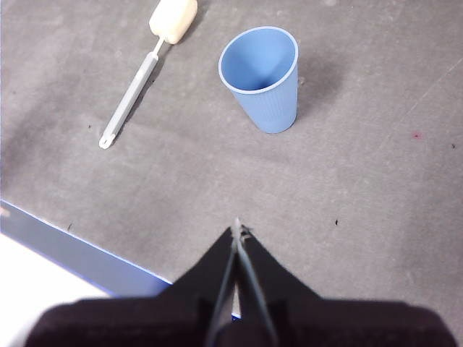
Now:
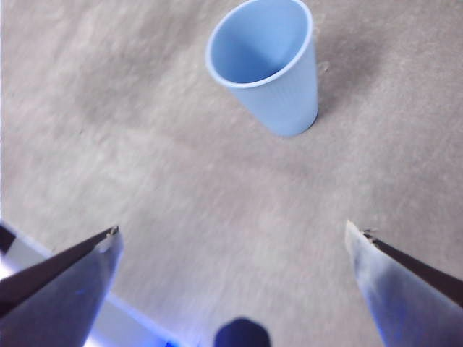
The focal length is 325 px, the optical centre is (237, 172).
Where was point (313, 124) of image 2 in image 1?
[293, 124]
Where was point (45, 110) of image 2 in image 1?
[51, 107]
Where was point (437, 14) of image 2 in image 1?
[383, 46]
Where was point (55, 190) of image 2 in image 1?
[67, 177]
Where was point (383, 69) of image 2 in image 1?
[344, 84]
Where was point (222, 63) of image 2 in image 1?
[229, 73]
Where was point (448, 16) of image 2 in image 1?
[392, 48]
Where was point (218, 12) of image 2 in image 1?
[212, 31]
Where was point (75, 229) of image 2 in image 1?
[89, 209]
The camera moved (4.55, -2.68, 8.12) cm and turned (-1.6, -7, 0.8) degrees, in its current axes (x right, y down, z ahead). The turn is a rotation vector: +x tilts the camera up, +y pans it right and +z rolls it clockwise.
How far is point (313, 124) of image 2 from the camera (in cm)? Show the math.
Match in image 1: (293, 124)
Lens distortion: small
With the camera's turn undone = (293, 124) rotated by (1.6, 7, -0.8) degrees = (335, 112)
Shift in x = 335 - 313 = 22 px
Pixels from centre = 335 - 237 = 98 px
Depth = (focal length * move right - pixels from centre * move ahead) / shift = (325 * 4.55 - 98 * 8.12) / 22 = (1478.75 - 795.76) / 22 = 682.99 / 22 = 31.0 cm
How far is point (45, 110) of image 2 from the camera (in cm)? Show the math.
Match in image 1: (51, 107)
Lens distortion: small
With the camera's turn undone = (51, 107) rotated by (1.6, 7, -0.8) degrees = (99, 104)
Shift in x = 99 - 45 = 54 px
Pixels from centre = 99 - 237 = -138 px
Depth = (focal length * move right - pixels from centre * move ahead) / shift = (325 * 4.55 - (-138) * 8.12) / 54 = (1478.75 - (-1120.56)) / 54 = 2599.31 / 54 = 48.1 cm
